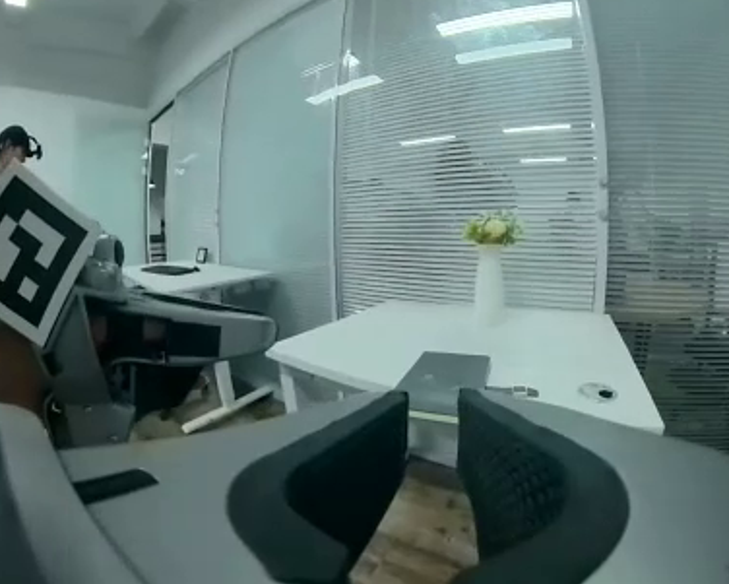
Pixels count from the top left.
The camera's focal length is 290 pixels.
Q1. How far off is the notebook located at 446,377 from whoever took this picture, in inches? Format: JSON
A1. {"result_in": 19.3}

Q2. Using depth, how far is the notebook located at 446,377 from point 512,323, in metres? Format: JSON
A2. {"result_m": 0.381}

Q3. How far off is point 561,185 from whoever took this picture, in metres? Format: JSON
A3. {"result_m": 0.727}

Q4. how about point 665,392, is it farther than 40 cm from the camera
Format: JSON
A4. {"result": true}

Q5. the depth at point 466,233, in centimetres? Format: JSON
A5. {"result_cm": 79.5}

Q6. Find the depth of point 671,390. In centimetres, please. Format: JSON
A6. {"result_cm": 62.5}

